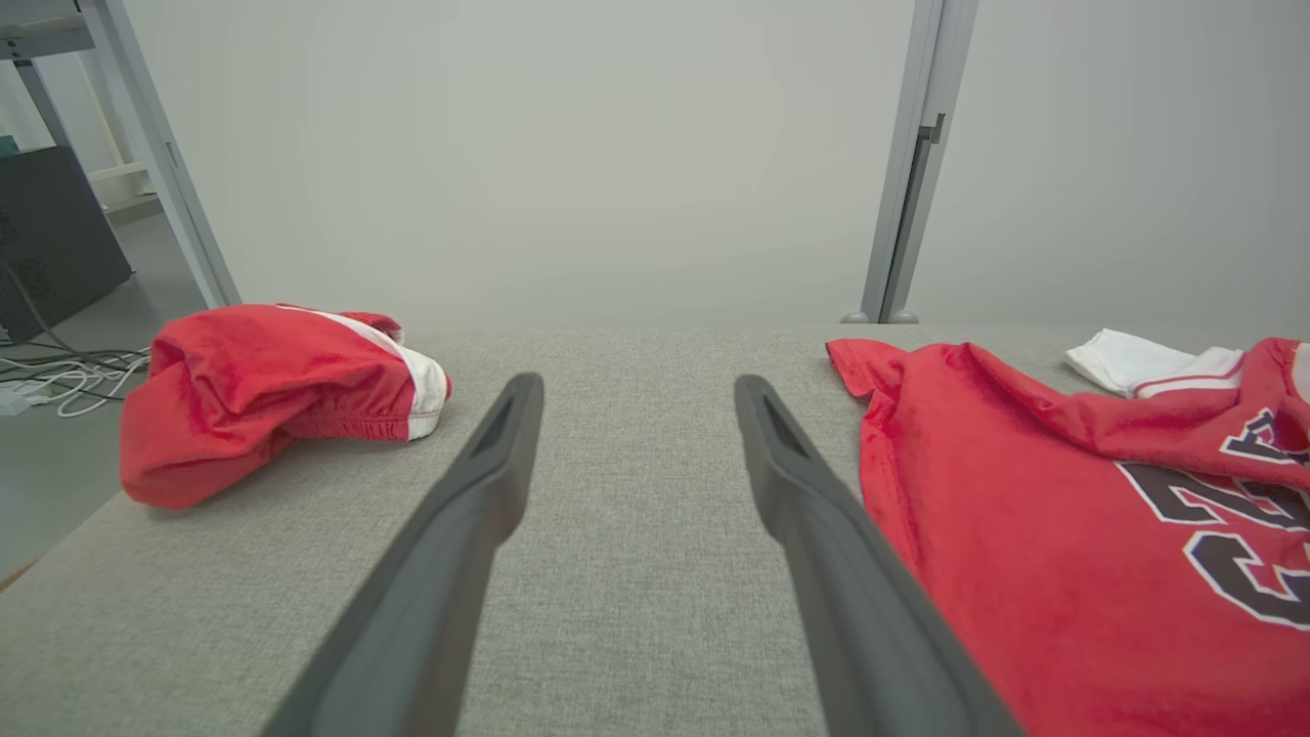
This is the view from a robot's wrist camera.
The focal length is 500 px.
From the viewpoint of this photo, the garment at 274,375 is 248 mm away.
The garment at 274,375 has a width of 82 mm.
